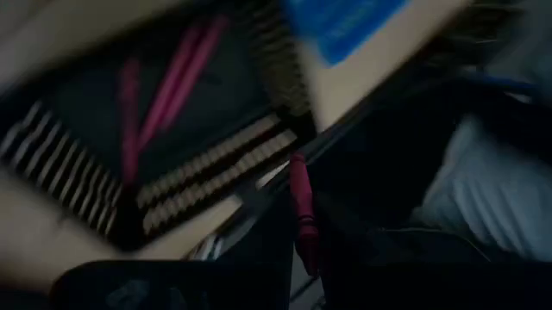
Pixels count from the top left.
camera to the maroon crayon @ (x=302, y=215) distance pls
9.2 cm.
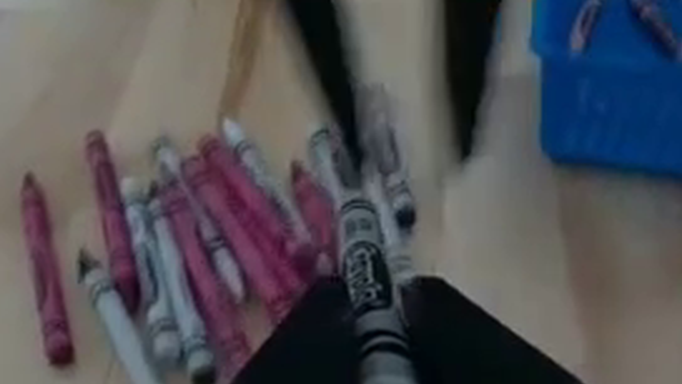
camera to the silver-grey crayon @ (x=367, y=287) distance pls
10.3 cm.
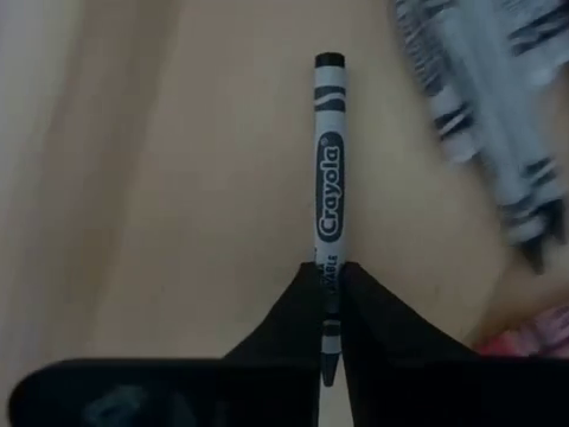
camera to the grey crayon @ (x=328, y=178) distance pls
10.2 cm.
